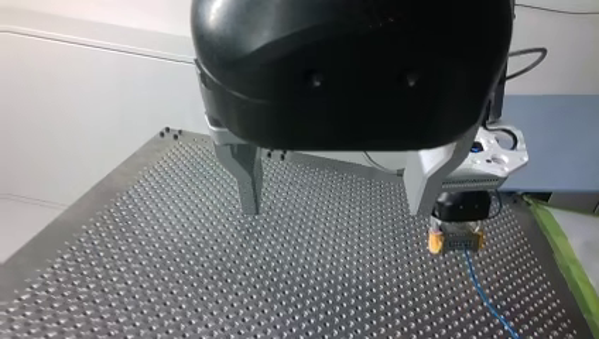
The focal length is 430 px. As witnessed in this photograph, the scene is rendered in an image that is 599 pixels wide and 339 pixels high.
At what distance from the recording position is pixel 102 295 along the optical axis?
53.1 cm

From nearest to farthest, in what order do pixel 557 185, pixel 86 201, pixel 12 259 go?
pixel 12 259, pixel 86 201, pixel 557 185

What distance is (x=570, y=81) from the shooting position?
1.43m

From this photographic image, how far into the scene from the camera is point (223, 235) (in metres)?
0.67

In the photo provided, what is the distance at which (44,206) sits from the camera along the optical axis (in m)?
1.74

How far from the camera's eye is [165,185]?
0.77m

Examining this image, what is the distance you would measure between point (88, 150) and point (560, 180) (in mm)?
1501

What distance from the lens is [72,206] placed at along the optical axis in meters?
0.68

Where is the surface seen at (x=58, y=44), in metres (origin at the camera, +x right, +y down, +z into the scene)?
(-0.799, -0.450, 1.399)

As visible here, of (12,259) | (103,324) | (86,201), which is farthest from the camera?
(86,201)

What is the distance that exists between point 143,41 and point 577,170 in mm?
1311

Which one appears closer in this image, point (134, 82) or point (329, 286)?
point (329, 286)

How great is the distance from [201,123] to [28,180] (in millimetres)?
783

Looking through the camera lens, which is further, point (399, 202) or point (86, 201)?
point (399, 202)

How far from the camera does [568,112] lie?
118.7 centimetres

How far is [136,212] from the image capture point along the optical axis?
2.252 ft

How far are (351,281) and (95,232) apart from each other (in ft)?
1.25

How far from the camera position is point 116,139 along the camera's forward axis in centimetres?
154.5

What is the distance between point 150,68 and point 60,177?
0.62 metres

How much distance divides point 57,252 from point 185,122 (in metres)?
0.94

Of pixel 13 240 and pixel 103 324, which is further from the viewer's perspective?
pixel 13 240

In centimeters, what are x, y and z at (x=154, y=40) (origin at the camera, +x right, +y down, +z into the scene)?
(-51.1, -48.7, 147.1)

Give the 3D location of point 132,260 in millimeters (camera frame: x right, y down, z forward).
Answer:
(-236, 107, 591)
